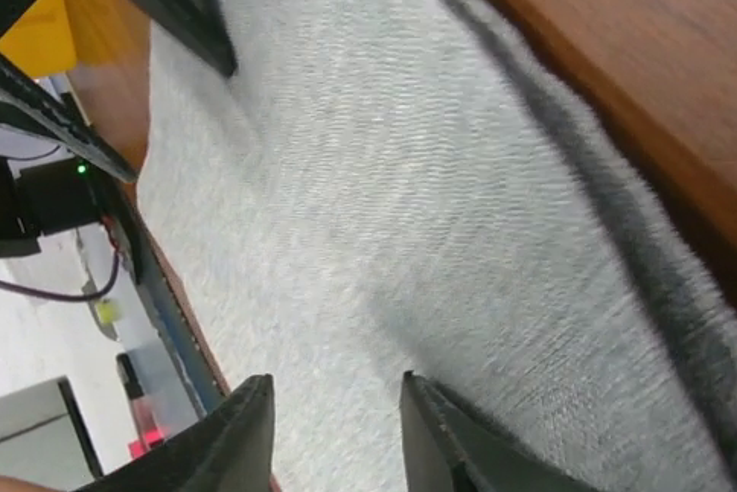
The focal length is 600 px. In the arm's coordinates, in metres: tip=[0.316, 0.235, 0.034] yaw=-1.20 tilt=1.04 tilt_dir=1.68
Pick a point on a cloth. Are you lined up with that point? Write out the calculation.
Cloth: pixel (381, 204)
Where the gripper would land if it went straight down: (399, 359)
Gap right in the image ≈ -0.014 m
Gap up in the image ≈ 0.038 m
Image right, in the arm's axes = (cos(yaw), sin(yaw)) = (cos(-1.20), sin(-1.20)) = (0.362, -0.932)
Image up, in the arm's axes = (-sin(yaw), cos(yaw)) = (0.932, 0.362)
Move = gap right · image right + gap up · image up = -0.014 · (0.362, -0.932) + 0.038 · (0.932, 0.362) = (0.030, 0.027) m
Goal = tip + move = (0.316, 0.235) + (0.030, 0.027) = (0.346, 0.262) m
Distance to move = √(0.030² + 0.027²) = 0.040 m
Lined up (within 0.02 m)? 0.040 ≥ 0.02, so no
